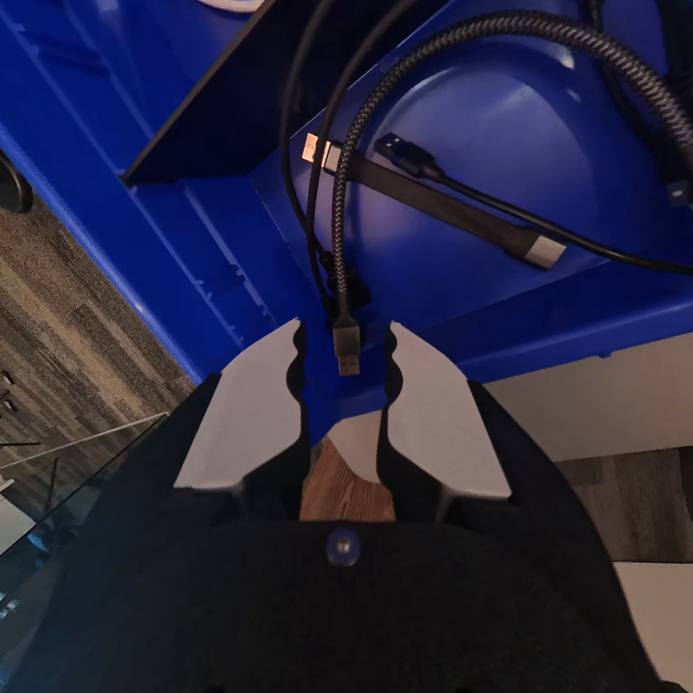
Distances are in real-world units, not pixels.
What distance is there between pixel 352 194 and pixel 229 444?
145 millimetres

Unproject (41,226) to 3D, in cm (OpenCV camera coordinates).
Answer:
(-127.4, -50.3, 121.4)

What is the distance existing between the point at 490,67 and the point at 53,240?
1.75m

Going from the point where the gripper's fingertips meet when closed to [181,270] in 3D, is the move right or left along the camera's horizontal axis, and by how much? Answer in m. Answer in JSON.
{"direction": "left", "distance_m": 0.068}

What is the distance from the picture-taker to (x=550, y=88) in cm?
12.2

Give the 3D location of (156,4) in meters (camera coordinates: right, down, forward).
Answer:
(-0.093, -0.166, 0.142)

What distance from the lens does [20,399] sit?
6.614ft

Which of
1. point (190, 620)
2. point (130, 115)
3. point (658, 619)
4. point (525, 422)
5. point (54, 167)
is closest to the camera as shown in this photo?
point (190, 620)

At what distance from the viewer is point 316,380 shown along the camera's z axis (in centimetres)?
17.0

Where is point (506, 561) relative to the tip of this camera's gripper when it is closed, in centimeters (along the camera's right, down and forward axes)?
(2.7, 4.5, -9.5)

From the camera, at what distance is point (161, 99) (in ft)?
0.44

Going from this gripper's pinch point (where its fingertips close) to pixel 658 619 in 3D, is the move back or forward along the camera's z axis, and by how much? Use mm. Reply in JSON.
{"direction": "forward", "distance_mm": 1016}

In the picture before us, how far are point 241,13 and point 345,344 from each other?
0.16 metres

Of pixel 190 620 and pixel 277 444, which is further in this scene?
pixel 277 444

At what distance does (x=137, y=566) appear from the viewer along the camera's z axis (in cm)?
4.9

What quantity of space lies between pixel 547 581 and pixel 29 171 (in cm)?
16.7

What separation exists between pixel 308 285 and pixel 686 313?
0.569 feet

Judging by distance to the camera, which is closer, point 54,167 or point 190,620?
point 190,620

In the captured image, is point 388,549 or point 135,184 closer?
point 388,549

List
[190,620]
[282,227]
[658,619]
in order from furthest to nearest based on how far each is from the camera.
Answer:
[658,619] → [282,227] → [190,620]

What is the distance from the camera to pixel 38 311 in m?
1.49

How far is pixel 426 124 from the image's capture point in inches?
5.45

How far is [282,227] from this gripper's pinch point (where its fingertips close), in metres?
0.08

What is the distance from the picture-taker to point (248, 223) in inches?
6.28

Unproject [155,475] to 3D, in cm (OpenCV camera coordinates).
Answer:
(-4.2, 2.8, 6.3)

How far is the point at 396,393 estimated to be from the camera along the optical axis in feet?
0.32

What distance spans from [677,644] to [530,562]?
76.11 inches
